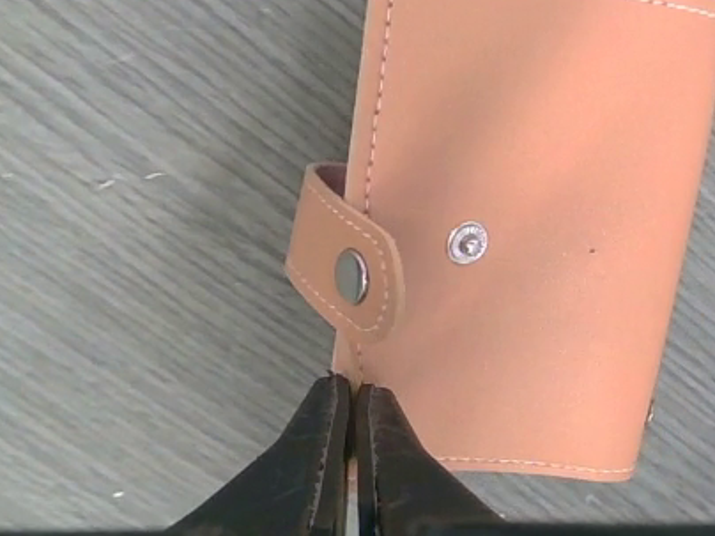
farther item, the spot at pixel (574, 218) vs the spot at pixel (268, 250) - the spot at pixel (268, 250)
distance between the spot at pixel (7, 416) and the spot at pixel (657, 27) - 6.3 inches
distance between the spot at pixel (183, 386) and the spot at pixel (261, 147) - 2.3 inches
